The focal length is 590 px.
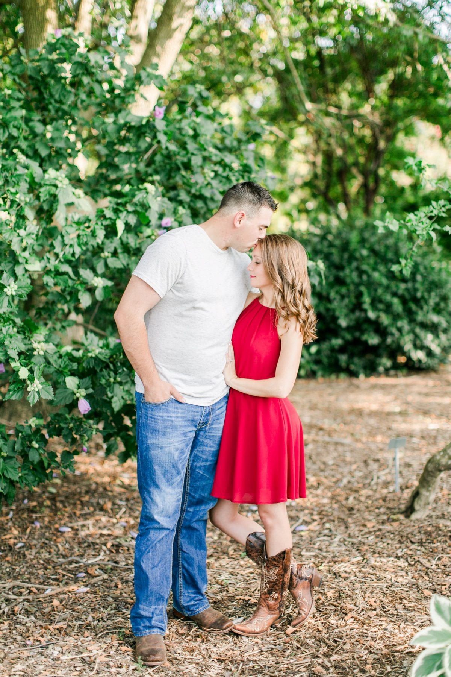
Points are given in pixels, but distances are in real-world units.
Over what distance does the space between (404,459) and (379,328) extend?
11.3 feet

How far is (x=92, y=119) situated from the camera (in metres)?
3.55

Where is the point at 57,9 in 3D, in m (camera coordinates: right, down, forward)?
(-1.30, -2.55, 4.62)

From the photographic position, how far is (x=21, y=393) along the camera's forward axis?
8.95 feet

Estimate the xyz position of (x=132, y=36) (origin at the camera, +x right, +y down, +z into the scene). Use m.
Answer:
(-0.74, -2.39, 4.71)

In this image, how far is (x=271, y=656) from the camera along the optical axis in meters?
2.46

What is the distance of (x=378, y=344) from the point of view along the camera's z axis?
8.09 meters

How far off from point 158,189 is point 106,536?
2.10 metres

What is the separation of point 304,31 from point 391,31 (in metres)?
2.61

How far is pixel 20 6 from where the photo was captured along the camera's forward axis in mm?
4422

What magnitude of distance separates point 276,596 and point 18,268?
6.29ft

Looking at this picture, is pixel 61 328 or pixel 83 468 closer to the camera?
pixel 61 328

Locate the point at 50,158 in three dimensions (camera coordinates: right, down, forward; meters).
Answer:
(-1.01, -1.04, 3.44)

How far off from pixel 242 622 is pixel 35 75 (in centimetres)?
313

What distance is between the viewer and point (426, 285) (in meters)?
7.92

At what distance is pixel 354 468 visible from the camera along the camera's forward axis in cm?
467

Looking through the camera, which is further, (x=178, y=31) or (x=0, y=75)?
(x=0, y=75)

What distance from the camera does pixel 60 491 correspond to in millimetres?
4180

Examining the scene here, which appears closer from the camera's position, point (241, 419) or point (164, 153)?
point (241, 419)

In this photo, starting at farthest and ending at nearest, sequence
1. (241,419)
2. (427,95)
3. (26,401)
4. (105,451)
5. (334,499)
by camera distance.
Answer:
(427,95) > (26,401) > (334,499) > (105,451) > (241,419)

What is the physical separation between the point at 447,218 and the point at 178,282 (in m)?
11.4

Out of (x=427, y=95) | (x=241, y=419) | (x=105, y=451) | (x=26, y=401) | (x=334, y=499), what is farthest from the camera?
(x=427, y=95)

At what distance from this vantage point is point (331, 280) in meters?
7.96
